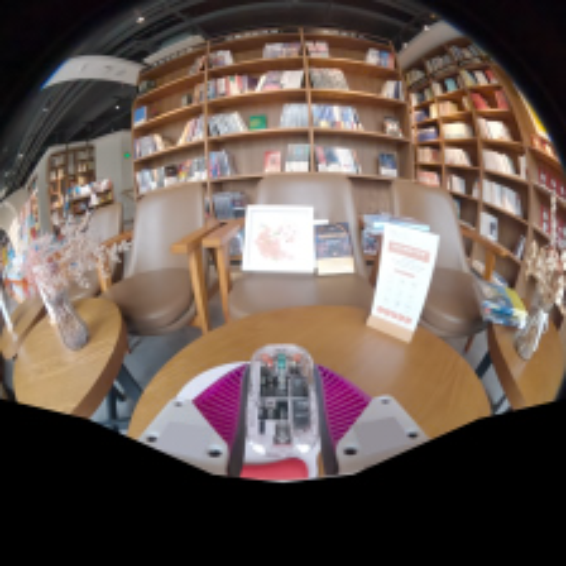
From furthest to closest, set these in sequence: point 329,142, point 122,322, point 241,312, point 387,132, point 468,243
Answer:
point 468,243 → point 329,142 → point 387,132 → point 241,312 → point 122,322

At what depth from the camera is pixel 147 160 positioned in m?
1.75

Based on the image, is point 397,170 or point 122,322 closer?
point 122,322

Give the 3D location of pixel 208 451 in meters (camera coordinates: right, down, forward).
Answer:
(-0.029, 0.065, 0.062)

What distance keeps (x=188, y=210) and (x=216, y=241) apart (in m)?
0.45

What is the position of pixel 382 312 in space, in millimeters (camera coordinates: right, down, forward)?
(209, 63, 429)

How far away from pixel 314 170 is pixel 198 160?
3.479 feet

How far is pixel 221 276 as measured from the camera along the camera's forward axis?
84.3 centimetres

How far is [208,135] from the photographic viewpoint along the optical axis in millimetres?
1544

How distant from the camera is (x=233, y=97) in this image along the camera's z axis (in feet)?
4.29

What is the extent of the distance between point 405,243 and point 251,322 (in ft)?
1.16

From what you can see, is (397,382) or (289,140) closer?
(397,382)

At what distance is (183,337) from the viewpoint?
122.6 cm

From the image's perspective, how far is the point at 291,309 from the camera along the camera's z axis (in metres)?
0.52

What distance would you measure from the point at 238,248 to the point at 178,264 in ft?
3.16

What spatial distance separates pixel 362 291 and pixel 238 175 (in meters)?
1.51

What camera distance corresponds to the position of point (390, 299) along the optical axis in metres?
0.41

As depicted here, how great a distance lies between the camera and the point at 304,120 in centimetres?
145.0

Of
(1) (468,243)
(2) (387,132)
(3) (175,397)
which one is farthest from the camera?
(1) (468,243)

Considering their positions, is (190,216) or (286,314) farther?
(190,216)

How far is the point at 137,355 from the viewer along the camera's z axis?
105.8cm

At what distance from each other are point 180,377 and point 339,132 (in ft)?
6.42

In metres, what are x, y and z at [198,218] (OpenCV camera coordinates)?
(-0.418, -0.313, 1.004)
